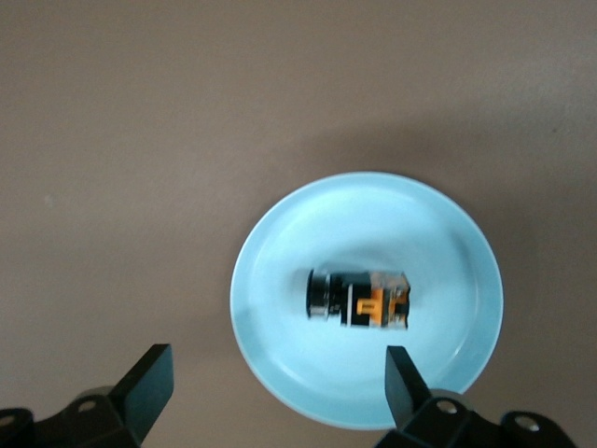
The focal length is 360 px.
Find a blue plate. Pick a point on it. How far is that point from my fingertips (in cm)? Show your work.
Where the fingertips would meet: pixel (278, 364), depth ≈ 16.4 cm
Blue plate: pixel (355, 221), depth ≈ 25.2 cm
Forward = object depth - fingertip depth = 25.2 - 16.4 = 8.8 cm
Right of the fingertips ≈ 4.8 cm
Down from the fingertips ≈ -6.7 cm
Distance = √(forward² + right² + down²) = √(8.8² + 4.8² + (-6.7)²) = 12.1 cm
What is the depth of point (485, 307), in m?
0.246
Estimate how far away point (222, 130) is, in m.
0.256
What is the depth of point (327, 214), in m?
0.252
